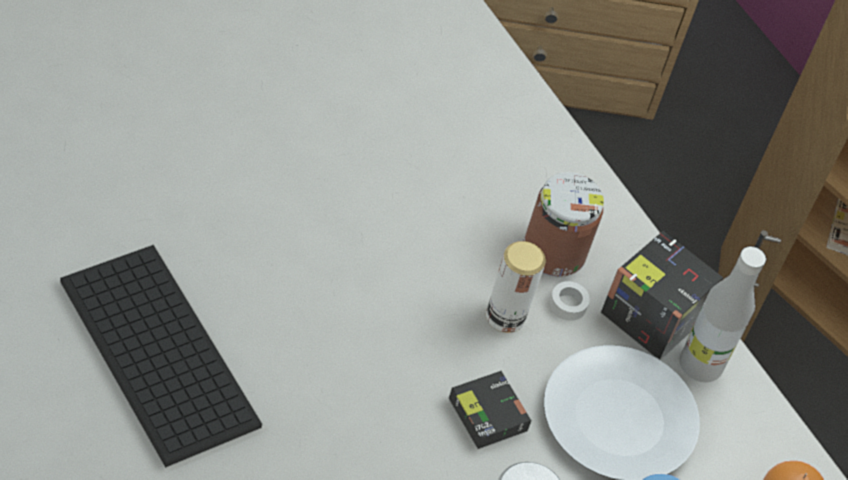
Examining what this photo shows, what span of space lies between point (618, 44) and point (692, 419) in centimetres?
146.3

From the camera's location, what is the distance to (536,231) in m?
2.428

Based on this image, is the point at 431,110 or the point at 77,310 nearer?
the point at 77,310

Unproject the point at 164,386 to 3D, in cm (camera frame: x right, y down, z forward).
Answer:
(-31.7, 17.9, 225.6)

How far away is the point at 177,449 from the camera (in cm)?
220.3

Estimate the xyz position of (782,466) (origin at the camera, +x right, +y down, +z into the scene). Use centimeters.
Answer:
(43.9, 27.7, 226.3)

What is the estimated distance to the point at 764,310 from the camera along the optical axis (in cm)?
358.8

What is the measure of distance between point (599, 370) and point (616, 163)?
4.693ft

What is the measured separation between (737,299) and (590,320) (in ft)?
0.761

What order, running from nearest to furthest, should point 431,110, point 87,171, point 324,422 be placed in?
1. point 324,422
2. point 87,171
3. point 431,110

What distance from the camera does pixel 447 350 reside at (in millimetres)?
2373

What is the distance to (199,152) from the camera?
8.236 ft

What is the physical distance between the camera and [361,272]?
7.967 ft

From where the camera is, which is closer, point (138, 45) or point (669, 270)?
point (669, 270)

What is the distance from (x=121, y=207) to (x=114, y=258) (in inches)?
3.77

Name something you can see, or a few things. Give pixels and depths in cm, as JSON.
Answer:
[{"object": "can", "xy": [515, 286], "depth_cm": 232.2}, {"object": "box", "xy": [489, 409], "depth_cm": 229.5}]

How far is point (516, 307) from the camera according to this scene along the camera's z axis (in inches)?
92.76

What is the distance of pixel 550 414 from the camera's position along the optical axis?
91.21 inches
